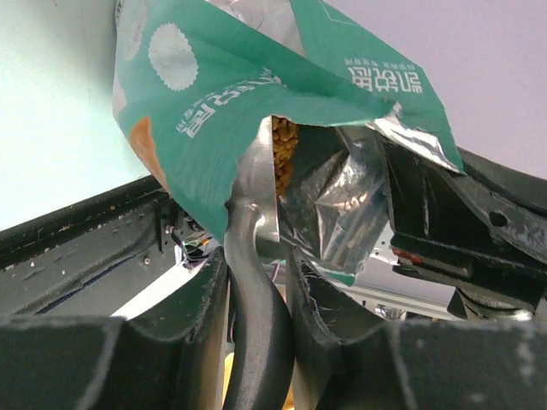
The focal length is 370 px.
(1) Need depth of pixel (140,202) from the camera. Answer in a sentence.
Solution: The camera sees pixel (140,202) at a depth of 18.5 inches.
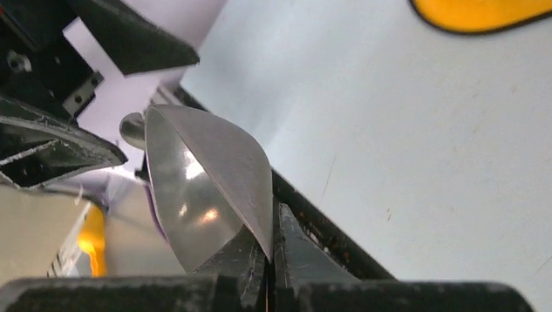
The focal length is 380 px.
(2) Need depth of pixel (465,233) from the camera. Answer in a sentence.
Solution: The camera sees pixel (465,233) at a depth of 15.6 inches.
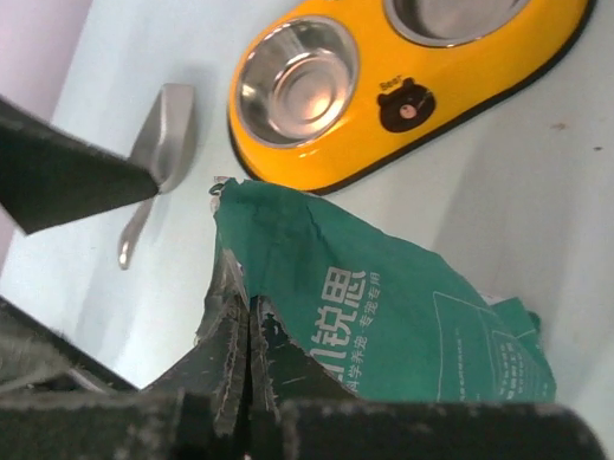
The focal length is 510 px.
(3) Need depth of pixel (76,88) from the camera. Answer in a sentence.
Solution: The camera sees pixel (76,88) at a depth of 29.3 inches.
